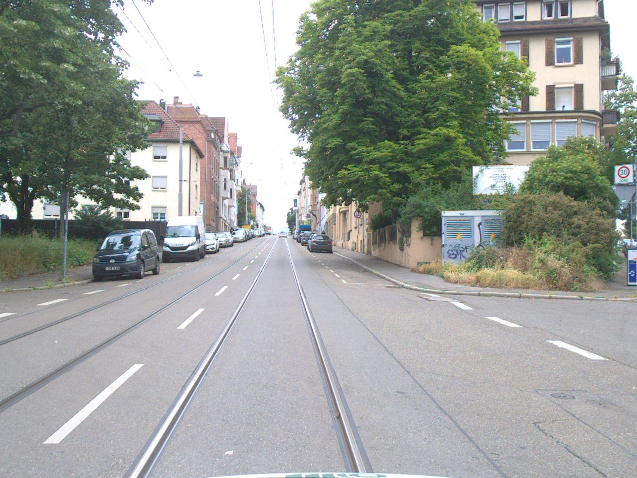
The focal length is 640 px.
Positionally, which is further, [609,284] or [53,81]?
[609,284]

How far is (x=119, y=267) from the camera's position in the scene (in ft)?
74.7

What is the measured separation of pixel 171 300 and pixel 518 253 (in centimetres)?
1265

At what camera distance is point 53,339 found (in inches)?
375

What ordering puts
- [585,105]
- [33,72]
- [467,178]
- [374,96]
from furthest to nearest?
[585,105], [374,96], [467,178], [33,72]

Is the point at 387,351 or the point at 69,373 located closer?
the point at 69,373

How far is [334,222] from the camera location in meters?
72.8

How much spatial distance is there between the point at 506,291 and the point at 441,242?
9.81 meters

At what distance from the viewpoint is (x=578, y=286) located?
20165 millimetres

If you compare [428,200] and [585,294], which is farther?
[428,200]

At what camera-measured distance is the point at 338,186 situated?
33.3 m

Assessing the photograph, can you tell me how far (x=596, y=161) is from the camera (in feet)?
90.9

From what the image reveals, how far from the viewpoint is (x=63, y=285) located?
65.9ft

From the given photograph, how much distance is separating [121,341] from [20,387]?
9.41 ft

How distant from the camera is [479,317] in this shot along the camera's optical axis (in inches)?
516

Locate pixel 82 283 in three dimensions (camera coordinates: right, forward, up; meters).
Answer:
(-8.12, 21.89, -1.44)

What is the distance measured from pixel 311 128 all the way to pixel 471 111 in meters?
8.59

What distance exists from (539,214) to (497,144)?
1567 centimetres

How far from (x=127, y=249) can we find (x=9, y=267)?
4019 millimetres

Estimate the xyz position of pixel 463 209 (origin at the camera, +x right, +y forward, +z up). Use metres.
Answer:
(6.20, 27.65, 1.20)

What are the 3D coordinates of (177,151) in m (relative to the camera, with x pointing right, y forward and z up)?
(-13.86, 62.77, 8.15)

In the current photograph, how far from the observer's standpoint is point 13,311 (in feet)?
42.7

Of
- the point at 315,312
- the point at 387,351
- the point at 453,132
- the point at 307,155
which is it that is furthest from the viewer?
the point at 307,155
